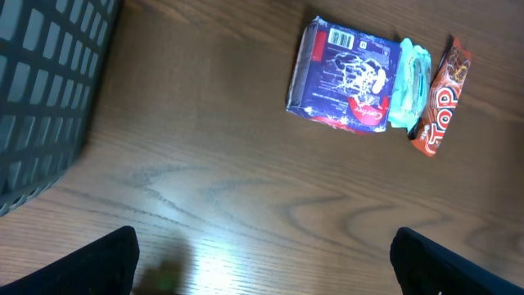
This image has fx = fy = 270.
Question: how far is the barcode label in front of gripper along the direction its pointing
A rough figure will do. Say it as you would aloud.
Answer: twenty-eight centimetres

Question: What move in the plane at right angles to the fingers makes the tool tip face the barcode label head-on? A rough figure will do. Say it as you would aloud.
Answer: right by ten centimetres, then up by five centimetres

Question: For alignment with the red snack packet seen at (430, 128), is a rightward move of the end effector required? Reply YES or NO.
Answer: YES

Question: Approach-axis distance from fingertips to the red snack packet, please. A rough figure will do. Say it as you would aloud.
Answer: thirty centimetres

